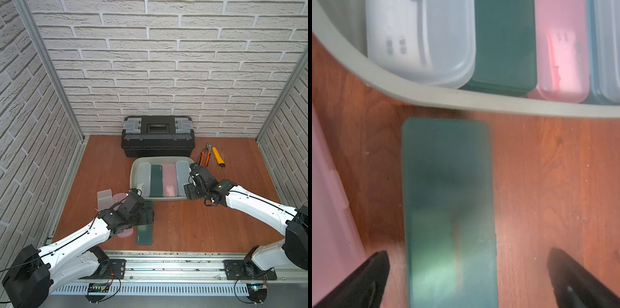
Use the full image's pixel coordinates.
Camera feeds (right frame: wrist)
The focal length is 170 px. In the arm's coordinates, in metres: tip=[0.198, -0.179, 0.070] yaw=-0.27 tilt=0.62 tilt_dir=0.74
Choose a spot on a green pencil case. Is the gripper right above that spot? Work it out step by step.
Green pencil case: at (448, 200)
Going straight down, the gripper lands at: (452, 232)
Gap right in the image ≈ -0.003 m
Gap up in the image ≈ 0.023 m
Image right, in the arm's axes = (cos(yaw), sin(yaw)) = (cos(-0.27), sin(-0.27)) = (0.964, -0.267)
Image up, in the arm's axes = (-sin(yaw), cos(yaw)) = (0.267, 0.964)
Move = gap right × image right + gap up × image up = -0.003 × (0.964, -0.267) + 0.023 × (0.267, 0.964) = (0.003, 0.023) m
Target = tip + move = (0.198, -0.179) + (0.003, 0.023) = (0.201, -0.156) m
Length of the move = √(0.003² + 0.023²) = 0.023 m
Lined up (within 0.02 m)? 0.023 ≥ 0.02, so no
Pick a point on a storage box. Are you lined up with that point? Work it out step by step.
Storage box: at (494, 106)
Going straight down, the gripper lands at: (452, 232)
Gap right in the image ≈ 0.012 m
Gap up in the image ≈ 0.078 m
Image right, in the arm's axes = (cos(yaw), sin(yaw)) = (cos(-0.27), sin(-0.27)) = (0.964, -0.267)
Image up, in the arm's axes = (-sin(yaw), cos(yaw)) = (0.267, 0.964)
Move = gap right × image right + gap up × image up = 0.012 × (0.964, -0.267) + 0.078 × (0.267, 0.964) = (0.032, 0.072) m
Target = tip + move = (0.198, -0.179) + (0.032, 0.072) = (0.230, -0.107) m
Length of the move = √(0.032² + 0.072²) = 0.079 m
Lined up (within 0.02 m)? 0.079 ≥ 0.02, so no
